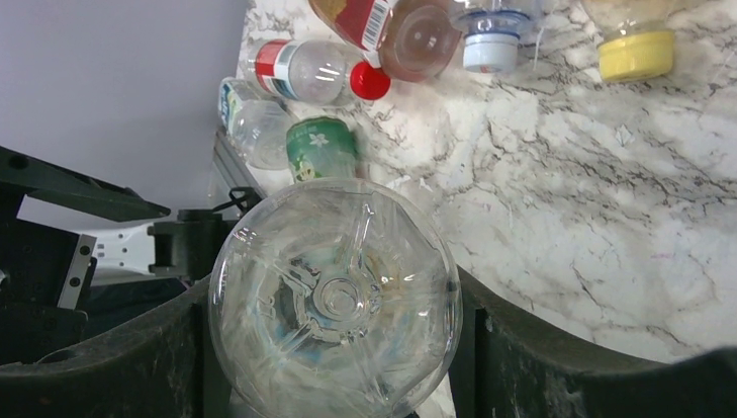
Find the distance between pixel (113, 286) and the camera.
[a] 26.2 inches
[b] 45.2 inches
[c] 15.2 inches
[a] 26.2 inches
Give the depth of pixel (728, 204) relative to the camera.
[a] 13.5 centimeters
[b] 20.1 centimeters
[b] 20.1 centimeters
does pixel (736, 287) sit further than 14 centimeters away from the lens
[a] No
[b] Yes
[b] Yes
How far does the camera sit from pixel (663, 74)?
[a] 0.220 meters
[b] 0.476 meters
[a] 0.220 meters
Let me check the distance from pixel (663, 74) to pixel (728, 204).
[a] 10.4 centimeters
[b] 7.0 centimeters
[b] 7.0 centimeters
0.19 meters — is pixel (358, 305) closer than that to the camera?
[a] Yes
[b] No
[a] Yes
